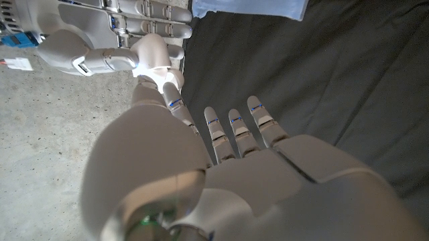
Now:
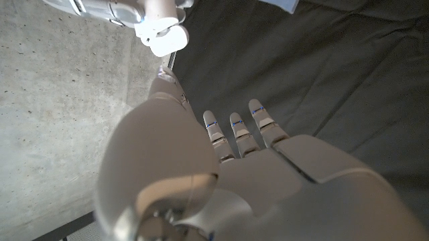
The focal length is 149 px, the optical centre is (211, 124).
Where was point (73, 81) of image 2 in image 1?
[94, 118]
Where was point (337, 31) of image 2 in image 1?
[348, 19]
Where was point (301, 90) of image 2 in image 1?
[318, 86]
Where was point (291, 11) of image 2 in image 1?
[300, 18]
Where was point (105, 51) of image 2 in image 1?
[119, 85]
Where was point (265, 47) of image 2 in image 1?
[271, 51]
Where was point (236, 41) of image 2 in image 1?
[240, 50]
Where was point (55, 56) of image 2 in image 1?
[76, 99]
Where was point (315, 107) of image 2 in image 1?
[337, 102]
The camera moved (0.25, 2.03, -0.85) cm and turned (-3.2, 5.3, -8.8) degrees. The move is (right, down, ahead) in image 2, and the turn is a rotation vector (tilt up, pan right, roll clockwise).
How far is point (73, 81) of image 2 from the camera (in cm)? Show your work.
Match in image 1: (94, 118)
Lens distortion: small
Without the rotation = (94, 118) rotated by (3.2, -5.3, 8.8) degrees = (72, 88)
Shift in y = 88 - 81 = 7 px, too small to triangulate
Depth: about 64.0 cm
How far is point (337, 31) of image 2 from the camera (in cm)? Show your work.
Match in image 1: (348, 19)
Lens distortion: small, but non-square pixels can throw off triangulation
Depth: about 39.6 cm
